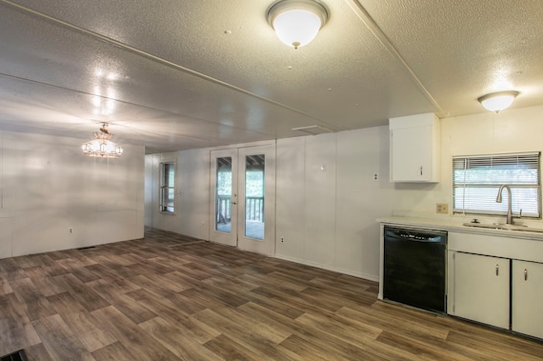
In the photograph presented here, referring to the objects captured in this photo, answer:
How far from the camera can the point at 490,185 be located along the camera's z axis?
3282mm

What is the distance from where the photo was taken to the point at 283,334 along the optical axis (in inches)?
103

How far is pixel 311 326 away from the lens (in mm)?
2786

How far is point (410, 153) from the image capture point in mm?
3494

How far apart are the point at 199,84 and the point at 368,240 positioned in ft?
11.0

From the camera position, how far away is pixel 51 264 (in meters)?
4.80

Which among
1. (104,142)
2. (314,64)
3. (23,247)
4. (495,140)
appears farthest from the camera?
(23,247)

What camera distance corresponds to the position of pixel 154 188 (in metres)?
8.53

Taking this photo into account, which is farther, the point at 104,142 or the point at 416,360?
the point at 104,142

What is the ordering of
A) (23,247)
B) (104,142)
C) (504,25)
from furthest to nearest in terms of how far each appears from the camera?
(23,247), (104,142), (504,25)

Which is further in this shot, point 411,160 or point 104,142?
point 104,142

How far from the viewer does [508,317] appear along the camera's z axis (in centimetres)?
268

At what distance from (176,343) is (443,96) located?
3.60 meters

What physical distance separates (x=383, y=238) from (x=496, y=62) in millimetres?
2233

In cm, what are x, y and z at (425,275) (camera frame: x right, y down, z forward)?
(182, 112, 311)

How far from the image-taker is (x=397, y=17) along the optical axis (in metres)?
1.48

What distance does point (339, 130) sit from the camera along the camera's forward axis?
178 inches

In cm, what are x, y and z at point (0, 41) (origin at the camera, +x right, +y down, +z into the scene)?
(-184, -95, 182)

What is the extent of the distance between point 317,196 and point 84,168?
528cm

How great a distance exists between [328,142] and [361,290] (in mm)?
2463

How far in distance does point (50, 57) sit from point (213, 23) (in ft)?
4.66

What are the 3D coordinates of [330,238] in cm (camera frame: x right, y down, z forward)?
(104, 102, 465)

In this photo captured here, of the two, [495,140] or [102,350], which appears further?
[495,140]
